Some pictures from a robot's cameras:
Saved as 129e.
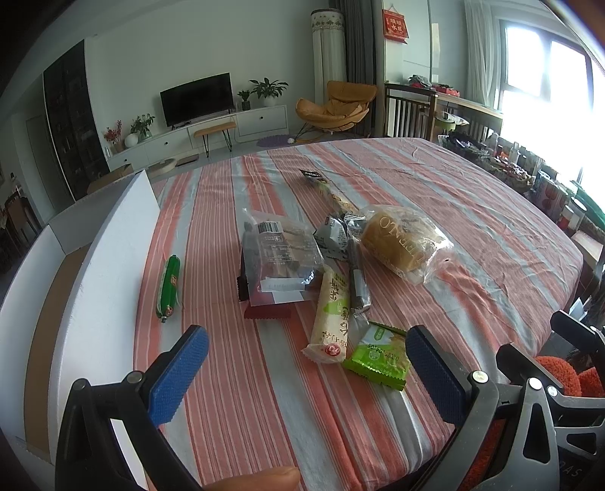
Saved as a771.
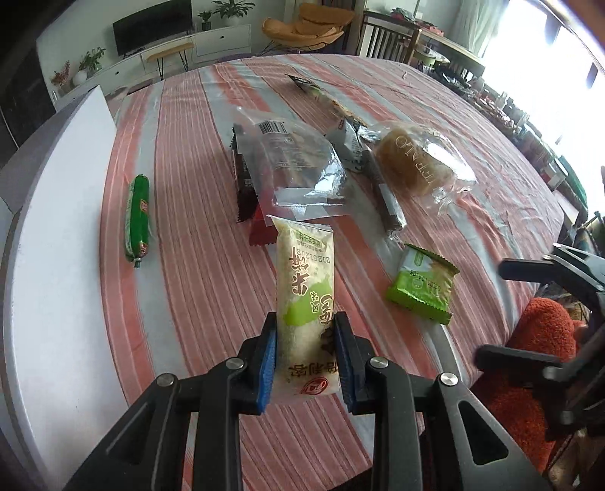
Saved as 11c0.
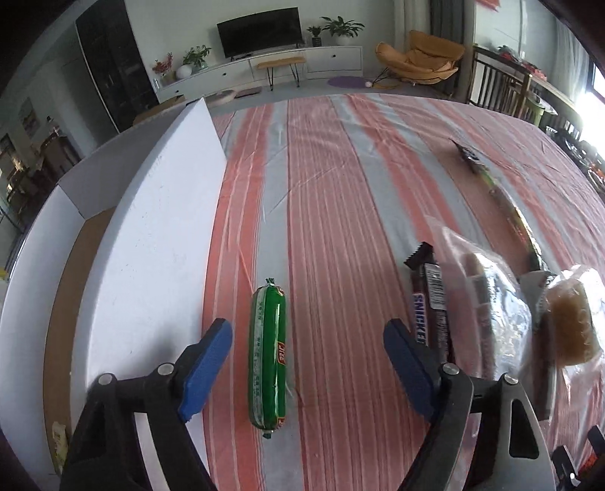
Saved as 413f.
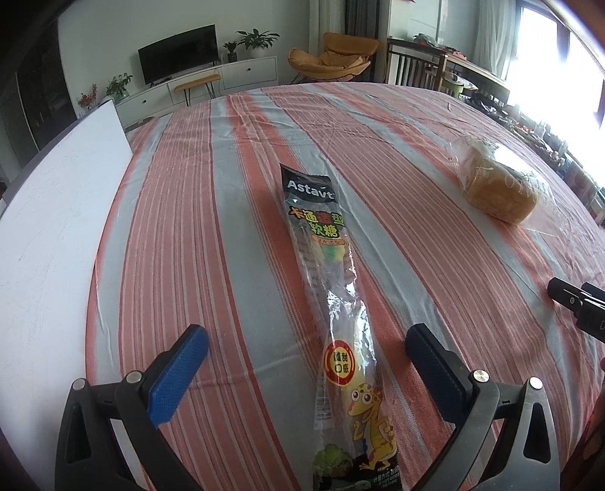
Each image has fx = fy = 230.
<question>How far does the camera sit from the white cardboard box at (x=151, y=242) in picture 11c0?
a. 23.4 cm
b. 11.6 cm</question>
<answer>b.</answer>
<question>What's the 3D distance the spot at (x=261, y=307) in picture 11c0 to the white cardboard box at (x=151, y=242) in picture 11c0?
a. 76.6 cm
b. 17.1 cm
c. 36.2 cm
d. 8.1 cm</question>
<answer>d.</answer>
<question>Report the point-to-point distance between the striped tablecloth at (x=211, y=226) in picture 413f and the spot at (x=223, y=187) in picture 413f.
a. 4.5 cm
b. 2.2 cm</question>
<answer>a.</answer>
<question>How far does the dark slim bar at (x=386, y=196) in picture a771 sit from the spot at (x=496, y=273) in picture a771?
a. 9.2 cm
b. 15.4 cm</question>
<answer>b.</answer>
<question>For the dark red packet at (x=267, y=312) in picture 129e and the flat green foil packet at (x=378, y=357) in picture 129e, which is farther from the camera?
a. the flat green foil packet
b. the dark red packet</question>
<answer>b.</answer>
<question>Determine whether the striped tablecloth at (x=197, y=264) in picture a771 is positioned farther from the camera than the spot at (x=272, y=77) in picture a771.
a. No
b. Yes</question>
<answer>a.</answer>
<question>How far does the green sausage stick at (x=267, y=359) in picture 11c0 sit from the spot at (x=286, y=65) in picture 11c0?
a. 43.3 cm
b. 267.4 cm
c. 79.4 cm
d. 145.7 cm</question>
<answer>b.</answer>
